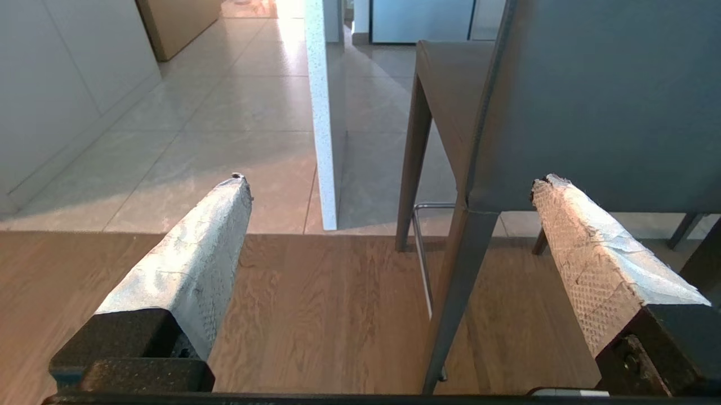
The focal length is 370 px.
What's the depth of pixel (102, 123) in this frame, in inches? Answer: 59.5
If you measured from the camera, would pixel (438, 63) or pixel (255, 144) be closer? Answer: pixel (438, 63)
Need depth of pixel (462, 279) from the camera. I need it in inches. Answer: 18.5
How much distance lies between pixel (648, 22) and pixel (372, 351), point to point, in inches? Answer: 29.7
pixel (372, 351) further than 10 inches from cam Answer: yes
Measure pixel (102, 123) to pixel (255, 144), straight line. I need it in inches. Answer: 26.1
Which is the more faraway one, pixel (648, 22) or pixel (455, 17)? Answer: pixel (455, 17)
